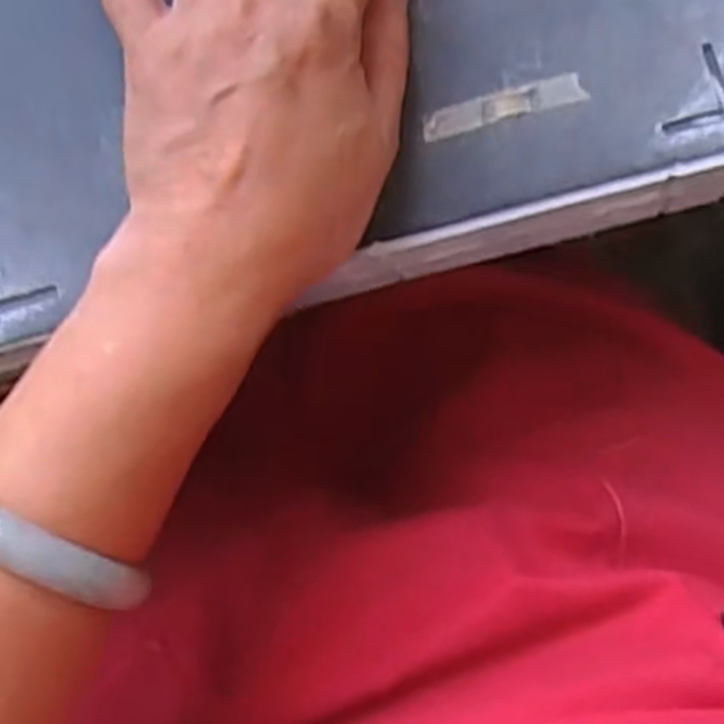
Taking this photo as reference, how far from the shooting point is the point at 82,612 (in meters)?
0.257

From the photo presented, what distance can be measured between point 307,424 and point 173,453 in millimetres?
183

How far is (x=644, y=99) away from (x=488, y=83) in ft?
0.175

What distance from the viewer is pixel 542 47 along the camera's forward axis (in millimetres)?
310

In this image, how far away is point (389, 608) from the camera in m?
0.351

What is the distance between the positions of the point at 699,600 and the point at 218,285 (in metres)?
0.196

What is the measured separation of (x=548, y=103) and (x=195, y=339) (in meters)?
0.145

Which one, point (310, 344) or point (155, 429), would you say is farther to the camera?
point (310, 344)

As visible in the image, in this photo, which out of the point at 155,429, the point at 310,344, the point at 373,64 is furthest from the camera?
the point at 310,344

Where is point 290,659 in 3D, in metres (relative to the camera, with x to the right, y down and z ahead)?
(-0.026, 0.106, 0.351)

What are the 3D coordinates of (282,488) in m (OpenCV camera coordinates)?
(-0.036, 0.056, 0.429)

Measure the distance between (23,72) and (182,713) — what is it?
0.245m

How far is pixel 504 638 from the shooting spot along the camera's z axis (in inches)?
12.93

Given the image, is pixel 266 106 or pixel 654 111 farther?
pixel 654 111

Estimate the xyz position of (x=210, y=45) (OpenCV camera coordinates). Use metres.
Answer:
(-0.044, -0.092, 0.262)

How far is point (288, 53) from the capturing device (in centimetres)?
25.6

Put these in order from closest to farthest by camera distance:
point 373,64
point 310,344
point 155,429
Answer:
point 155,429, point 373,64, point 310,344

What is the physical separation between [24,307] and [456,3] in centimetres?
17.7

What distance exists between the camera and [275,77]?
258 mm

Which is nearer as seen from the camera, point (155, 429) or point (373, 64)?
point (155, 429)

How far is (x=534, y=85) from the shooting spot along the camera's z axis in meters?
0.310

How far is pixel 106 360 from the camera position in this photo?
25.5 cm

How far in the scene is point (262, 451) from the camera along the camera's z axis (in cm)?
44.3
